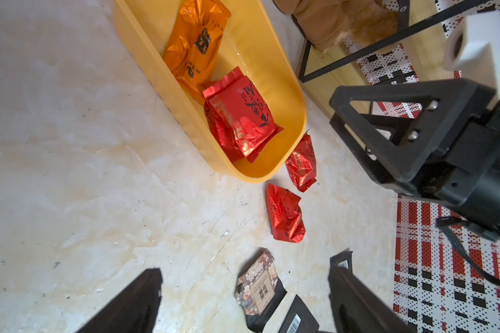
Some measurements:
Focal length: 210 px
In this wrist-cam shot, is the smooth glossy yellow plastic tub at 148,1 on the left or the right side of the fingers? I'm going with left.
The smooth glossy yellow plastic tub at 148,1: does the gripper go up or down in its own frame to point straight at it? It's up in the gripper's frame.
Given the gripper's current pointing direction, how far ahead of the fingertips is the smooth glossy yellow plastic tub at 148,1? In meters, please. 0.222 m more.
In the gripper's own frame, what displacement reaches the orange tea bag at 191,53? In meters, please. It's 0.061 m to the left, 0.085 m up and 0.204 m forward in the gripper's frame.
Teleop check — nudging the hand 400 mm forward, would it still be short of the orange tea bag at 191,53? No.
